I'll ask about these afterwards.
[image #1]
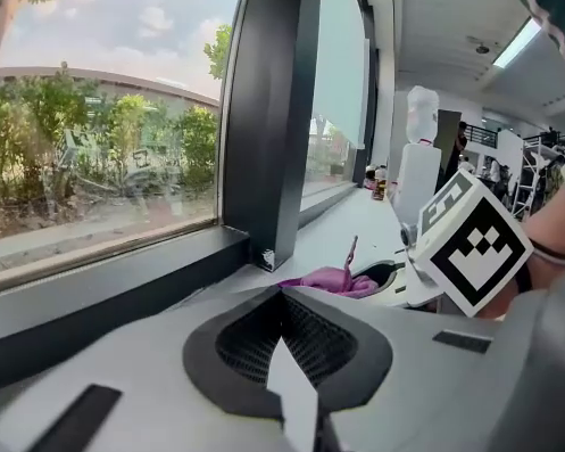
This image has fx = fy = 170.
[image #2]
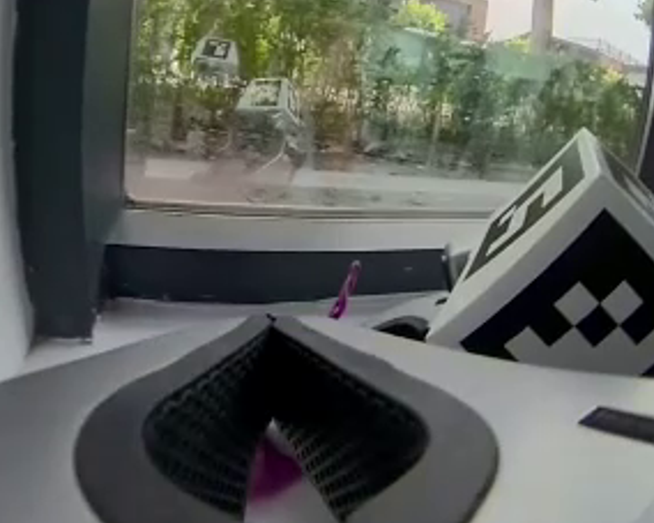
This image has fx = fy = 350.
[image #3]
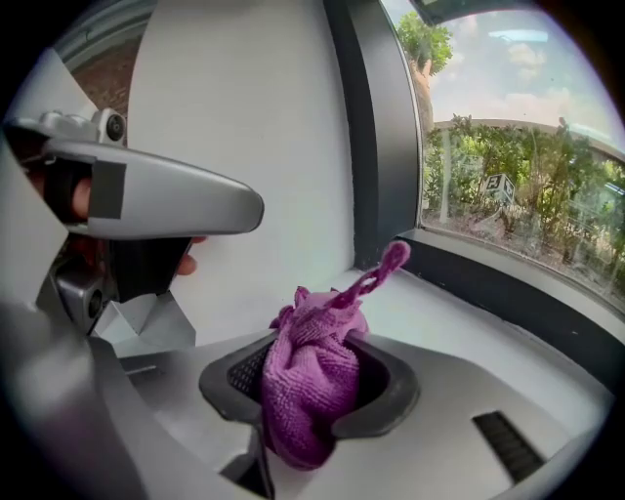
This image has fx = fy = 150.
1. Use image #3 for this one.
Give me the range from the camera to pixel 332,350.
The depth is 74 millimeters.
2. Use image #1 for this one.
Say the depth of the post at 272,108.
That's 194 millimeters.
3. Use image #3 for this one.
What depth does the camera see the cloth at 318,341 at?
It's about 78 millimeters away.
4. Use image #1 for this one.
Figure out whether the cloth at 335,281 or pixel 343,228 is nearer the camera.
The cloth at 335,281, by the look of it.
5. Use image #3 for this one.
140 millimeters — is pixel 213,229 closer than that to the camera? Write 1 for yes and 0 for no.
1
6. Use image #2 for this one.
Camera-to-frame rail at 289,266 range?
Around 300 millimeters.
